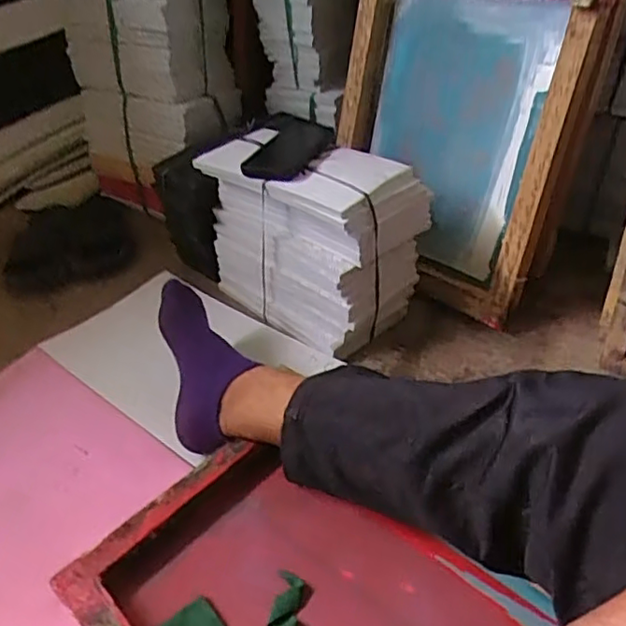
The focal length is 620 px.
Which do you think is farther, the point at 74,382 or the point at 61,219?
the point at 61,219

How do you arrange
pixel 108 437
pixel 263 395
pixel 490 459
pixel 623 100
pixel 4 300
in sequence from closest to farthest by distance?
1. pixel 490 459
2. pixel 263 395
3. pixel 108 437
4. pixel 623 100
5. pixel 4 300

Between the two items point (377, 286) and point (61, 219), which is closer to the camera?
point (377, 286)

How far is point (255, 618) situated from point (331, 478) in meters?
0.15

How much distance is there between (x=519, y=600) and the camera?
1.911 ft

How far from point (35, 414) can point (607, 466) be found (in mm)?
674

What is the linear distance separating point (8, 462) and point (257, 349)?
1.155 feet

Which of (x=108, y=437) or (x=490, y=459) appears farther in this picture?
(x=108, y=437)

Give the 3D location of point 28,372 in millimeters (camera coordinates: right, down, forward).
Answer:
(-395, 82, 856)

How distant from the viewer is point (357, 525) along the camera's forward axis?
0.65m

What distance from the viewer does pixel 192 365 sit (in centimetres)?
77.3

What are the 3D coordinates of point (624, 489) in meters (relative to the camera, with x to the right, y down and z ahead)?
(0.230, 0.130, 0.455)

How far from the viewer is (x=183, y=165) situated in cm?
90.8

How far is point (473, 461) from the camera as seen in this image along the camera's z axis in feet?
1.79

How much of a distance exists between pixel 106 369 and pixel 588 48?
0.74m

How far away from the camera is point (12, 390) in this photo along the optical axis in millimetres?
831

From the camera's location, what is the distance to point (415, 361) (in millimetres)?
886

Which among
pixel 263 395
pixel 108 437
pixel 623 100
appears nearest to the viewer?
pixel 263 395

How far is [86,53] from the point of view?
106.1cm

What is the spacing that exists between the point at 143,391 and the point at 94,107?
1.971ft

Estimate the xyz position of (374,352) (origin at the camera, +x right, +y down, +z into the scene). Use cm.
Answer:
(8.6, 5.6, 86.3)

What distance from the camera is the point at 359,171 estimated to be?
0.79 meters

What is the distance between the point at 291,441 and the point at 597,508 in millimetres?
315
